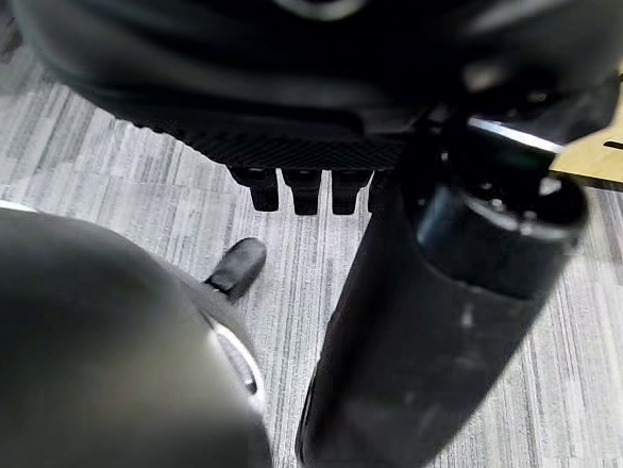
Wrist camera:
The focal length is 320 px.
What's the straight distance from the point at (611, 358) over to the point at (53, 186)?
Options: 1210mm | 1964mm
1210mm
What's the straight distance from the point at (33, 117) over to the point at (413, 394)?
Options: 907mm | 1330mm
907mm
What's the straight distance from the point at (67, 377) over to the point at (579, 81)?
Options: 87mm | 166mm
166mm
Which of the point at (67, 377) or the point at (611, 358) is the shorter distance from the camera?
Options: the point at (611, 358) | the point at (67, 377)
the point at (67, 377)
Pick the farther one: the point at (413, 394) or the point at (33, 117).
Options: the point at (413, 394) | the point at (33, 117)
the point at (33, 117)
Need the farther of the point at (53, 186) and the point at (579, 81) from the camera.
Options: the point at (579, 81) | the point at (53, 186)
the point at (53, 186)
